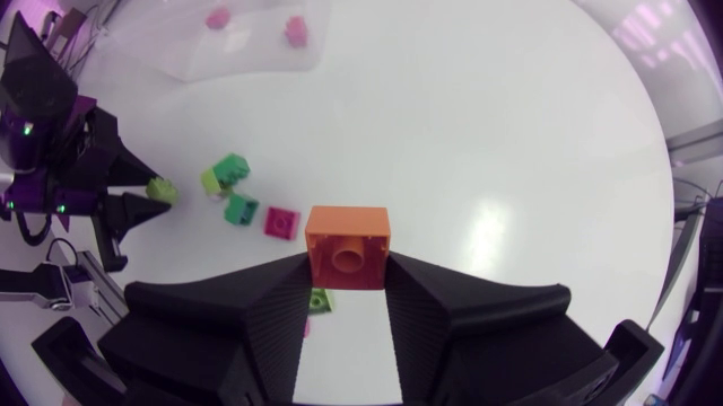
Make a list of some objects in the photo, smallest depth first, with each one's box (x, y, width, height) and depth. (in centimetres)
1. pink toy brick: [206, 7, 24, 23], 16.8 cm
2. clear plastic container: [106, 0, 225, 81], 19.8 cm
3. pink toy brick: [285, 16, 23, 32], 21.5 cm
4. green toy brick: [201, 169, 31, 29], 26.0 cm
5. magenta toy brick: [264, 206, 36, 34], 26.3 cm

